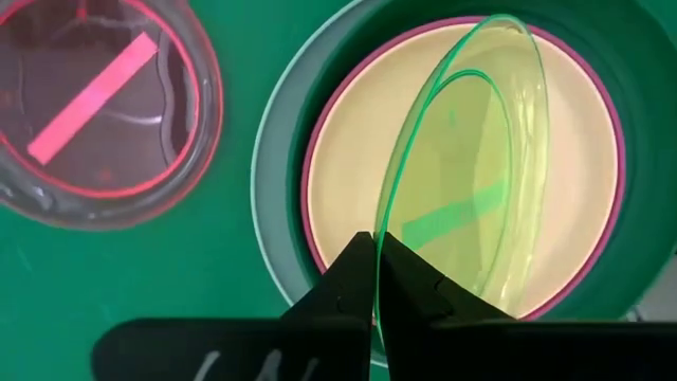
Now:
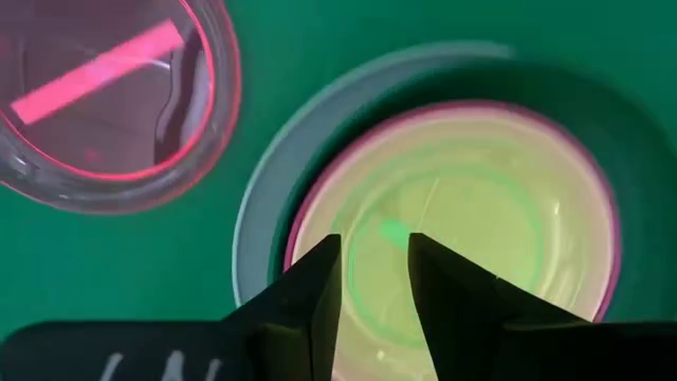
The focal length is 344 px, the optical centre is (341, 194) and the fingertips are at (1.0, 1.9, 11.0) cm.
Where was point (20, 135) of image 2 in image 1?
[38, 174]
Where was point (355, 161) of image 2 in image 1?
[342, 100]
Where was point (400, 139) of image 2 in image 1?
[380, 67]
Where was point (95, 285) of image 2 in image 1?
[141, 292]
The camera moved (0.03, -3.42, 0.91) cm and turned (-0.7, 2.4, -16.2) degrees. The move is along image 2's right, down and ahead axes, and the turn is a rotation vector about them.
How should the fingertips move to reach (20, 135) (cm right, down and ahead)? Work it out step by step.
Match in image 1: (38, 174)
Lens distortion: small
With the camera's turn undone = (38, 174) rotated by (0.7, -2.4, 16.2) degrees = (30, 80)
Disparity in y = 80 − 135 = -55 px
Pixels from centre = 80 − 194 = -114 px
Depth = (focal length × move down − pixels from centre × move ahead) / disparity = (344 × (-3.42) − (-114) × 0.91) / (-55) = (-1176.48 − (-103.74)) / (-55) = -1072.74 / (-55) = 19.5 cm
Right of the camera ≈ -18.5 cm
Down from the camera ≈ -3.4 cm
Offset = (right, down, depth) − fingertips = (-18.5, -3.4, 19.5) − (1.0, 1.9, 11.0) = (-19.5, -5.3, 8.5) cm
Is that point where the fingertips would close? no
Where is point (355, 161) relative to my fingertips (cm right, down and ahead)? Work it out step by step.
Match in image 1: (342, 100)
Lens distortion: small
With the camera's turn undone = (342, 100) rotated by (0.7, -2.4, 16.2) degrees = (355, 98)
Disparity in y = 98 − 161 = -63 px
Pixels from centre = 98 − 194 = -96 px
Depth = (focal length × move down − pixels from centre × move ahead) / disparity = (344 × (-3.42) − (-96) × 0.91) / (-63) = (-1176.48 − (-87.36)) / (-63) = -1089.12 / (-63) = 17.3 cm
Right of the camera = (x − centre x) × depth / focal length = (355 − 341) × 17.3 / 344 = 0.7 cm
Down from the camera = (y − centre y) × depth / focal length = (161 − 194) × 17.3 / 344 = -1.7 cm
Offset = (right, down, depth) − fingertips = (0.7, -1.7, 17.3) − (1.0, 1.9, 11.0) = (-0.3, -3.6, 6.3) cm
Is that point where the fingertips would close? no
